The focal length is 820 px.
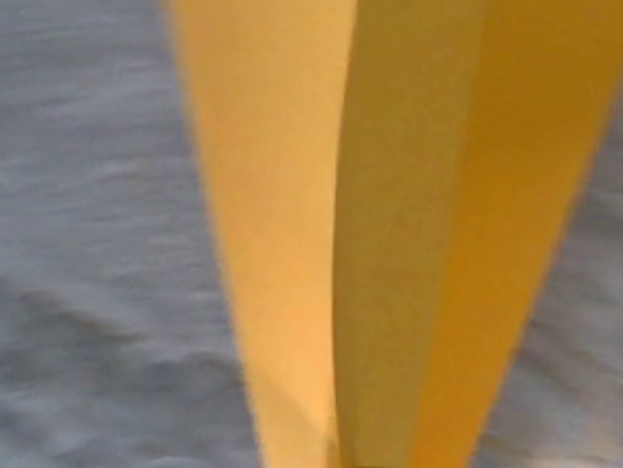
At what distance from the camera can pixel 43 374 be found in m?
0.268

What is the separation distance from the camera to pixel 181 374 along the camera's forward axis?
0.232 meters

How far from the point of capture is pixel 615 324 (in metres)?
0.160

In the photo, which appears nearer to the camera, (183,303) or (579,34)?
(579,34)

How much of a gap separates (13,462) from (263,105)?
0.580 ft

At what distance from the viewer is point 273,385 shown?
21.2 cm

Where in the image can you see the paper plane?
[384,118]

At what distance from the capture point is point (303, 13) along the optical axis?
170 millimetres

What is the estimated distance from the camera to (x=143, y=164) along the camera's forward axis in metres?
0.218

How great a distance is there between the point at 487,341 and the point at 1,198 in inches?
6.26

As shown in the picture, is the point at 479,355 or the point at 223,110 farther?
the point at 223,110

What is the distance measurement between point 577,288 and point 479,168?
0.031 metres

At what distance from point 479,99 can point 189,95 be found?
0.078 metres

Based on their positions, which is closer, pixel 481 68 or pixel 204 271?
pixel 481 68

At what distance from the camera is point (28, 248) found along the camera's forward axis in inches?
10.01

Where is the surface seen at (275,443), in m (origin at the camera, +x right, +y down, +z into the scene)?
(-0.009, 0.055, 0.218)

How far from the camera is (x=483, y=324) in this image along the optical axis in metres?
0.171

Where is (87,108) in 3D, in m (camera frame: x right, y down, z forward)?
(-0.061, -0.034, 0.223)
